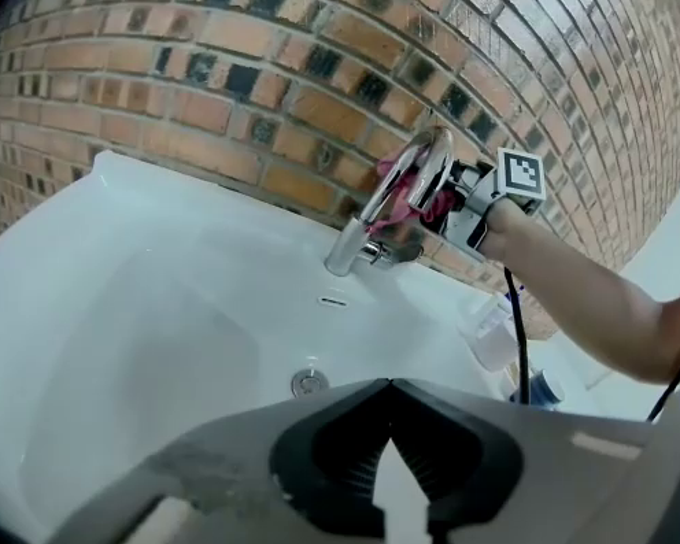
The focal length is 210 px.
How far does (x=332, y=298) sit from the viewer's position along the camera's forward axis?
344 mm

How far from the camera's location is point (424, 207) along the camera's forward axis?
149mm

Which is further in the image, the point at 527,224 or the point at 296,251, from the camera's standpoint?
the point at 296,251

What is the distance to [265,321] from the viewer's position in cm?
29.5

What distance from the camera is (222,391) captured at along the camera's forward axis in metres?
0.232

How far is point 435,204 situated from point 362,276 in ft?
0.616

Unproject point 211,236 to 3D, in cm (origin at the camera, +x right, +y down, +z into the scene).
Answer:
(-20.1, -5.5, 30.7)

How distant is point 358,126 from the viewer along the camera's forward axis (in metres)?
0.275

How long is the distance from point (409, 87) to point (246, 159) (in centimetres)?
27.3

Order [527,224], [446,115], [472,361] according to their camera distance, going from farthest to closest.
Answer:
[472,361] > [446,115] > [527,224]

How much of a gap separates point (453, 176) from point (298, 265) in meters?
0.268

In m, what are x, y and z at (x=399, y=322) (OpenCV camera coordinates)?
(0.109, 0.096, 0.368)

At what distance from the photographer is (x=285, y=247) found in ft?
1.160

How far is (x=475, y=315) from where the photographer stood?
429 millimetres

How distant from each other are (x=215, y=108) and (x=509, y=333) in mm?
637

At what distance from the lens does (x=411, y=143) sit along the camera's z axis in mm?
210

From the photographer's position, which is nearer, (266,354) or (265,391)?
(265,391)

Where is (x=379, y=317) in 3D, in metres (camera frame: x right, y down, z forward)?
(0.068, 0.081, 0.359)

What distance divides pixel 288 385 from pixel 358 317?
153 mm

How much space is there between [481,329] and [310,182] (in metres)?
0.452

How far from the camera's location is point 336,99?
25.1 centimetres

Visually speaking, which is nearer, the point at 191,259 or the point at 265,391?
the point at 265,391

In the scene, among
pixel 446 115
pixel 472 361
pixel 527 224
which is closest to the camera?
pixel 527 224
